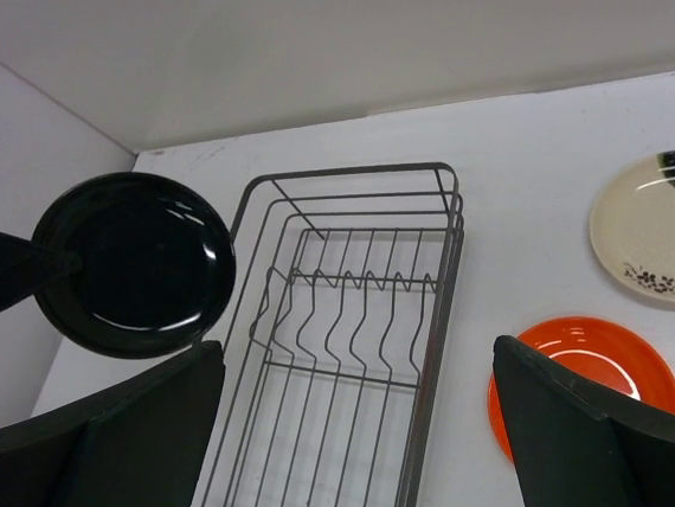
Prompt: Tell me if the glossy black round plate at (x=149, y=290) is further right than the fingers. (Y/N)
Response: N

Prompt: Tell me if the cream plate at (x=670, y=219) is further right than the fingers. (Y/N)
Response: Y

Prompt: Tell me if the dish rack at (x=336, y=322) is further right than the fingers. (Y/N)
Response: N

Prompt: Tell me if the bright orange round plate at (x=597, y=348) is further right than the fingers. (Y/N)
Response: Y

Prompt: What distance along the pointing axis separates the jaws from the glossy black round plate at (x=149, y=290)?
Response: About 16.4 cm

